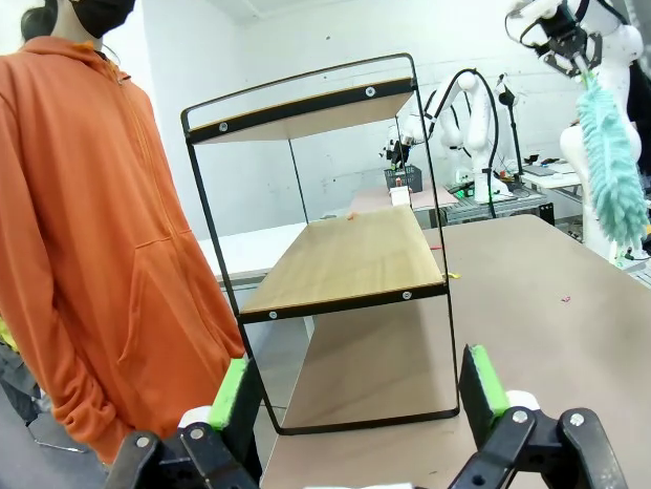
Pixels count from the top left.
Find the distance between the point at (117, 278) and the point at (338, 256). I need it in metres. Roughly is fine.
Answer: 0.31 meters
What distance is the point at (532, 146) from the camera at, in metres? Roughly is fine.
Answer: 3.36 meters
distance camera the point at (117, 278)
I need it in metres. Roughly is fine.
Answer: 0.47 meters
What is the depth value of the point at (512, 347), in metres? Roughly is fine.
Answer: 0.46 meters
